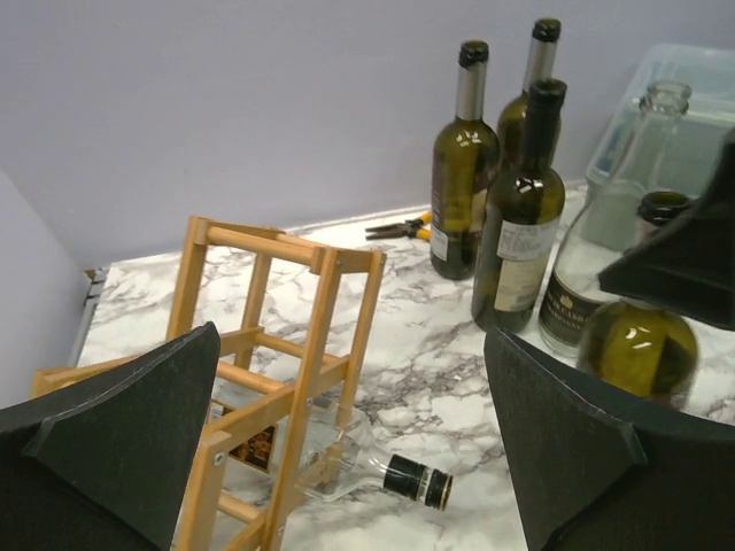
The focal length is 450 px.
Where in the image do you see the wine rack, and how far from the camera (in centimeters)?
(275,245), 33.7 centimeters

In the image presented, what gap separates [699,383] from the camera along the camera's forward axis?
0.486 m

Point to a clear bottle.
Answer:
(356,463)

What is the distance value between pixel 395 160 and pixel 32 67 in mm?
460

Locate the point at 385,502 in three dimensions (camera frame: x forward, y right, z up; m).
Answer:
(0.429, 0.013, -0.212)

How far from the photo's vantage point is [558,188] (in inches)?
16.37

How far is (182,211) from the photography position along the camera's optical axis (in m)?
0.674

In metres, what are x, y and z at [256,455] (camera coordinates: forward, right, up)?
(0.379, -0.097, -0.147)

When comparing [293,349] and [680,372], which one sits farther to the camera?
[293,349]

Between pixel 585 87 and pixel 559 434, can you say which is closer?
pixel 559 434

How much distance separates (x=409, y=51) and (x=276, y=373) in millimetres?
436

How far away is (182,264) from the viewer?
35.8cm

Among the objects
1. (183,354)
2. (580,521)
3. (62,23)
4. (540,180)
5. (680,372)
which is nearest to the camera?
(580,521)

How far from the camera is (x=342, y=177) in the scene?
681 millimetres

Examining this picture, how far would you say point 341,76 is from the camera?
578 millimetres

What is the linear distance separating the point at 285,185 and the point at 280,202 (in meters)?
0.032

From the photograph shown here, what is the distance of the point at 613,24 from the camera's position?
59.1cm

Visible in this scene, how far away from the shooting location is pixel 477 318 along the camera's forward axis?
21.80 inches

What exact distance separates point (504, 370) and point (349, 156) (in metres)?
0.575
